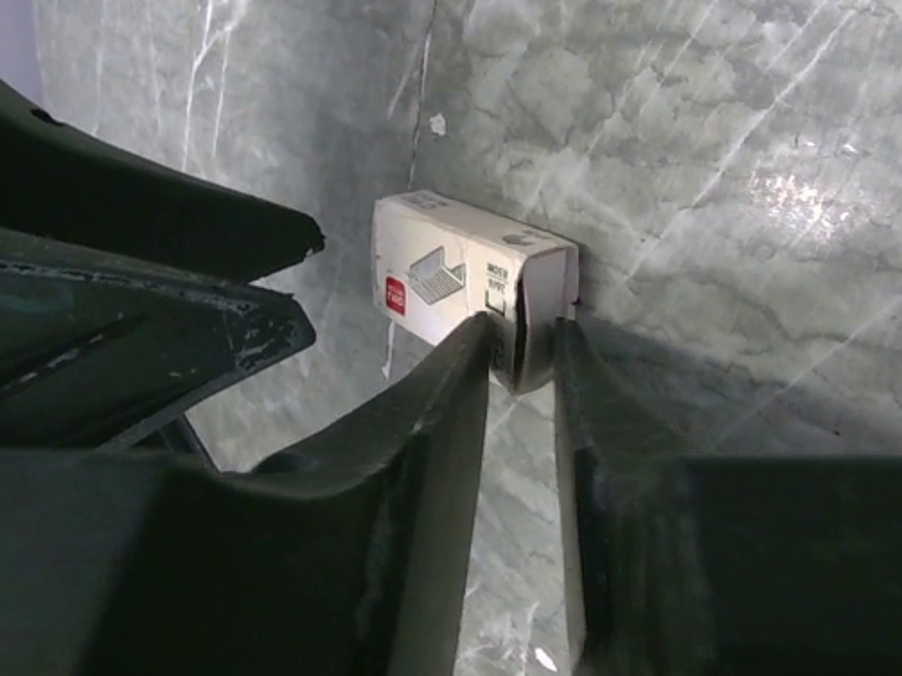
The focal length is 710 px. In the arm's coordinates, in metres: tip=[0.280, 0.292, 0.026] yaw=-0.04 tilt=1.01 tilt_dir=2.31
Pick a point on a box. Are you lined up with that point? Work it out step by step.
Box: pixel (450, 261)
Where the gripper would land if it went straight down: (519, 335)
Gap right in the picture ≈ -0.017 m
Gap up in the picture ≈ 0.014 m
Picture right, in the arm's axes = (cos(yaw), sin(yaw)) = (cos(-0.04), sin(-0.04)) = (0.999, -0.040)
Picture up, in the arm's axes = (-sin(yaw), cos(yaw)) = (0.040, 0.999)
Move = gap right · picture right + gap up · picture up = -0.017 · (0.999, -0.040) + 0.014 · (0.040, 0.999) = (-0.016, 0.015) m
Target = tip + move = (0.280, 0.292) + (-0.016, 0.015) = (0.264, 0.307) m
Length of the move = √((-0.016)² + 0.015²) = 0.022 m
Lined up (within 0.02 m)? 0.022 ≥ 0.02, so no
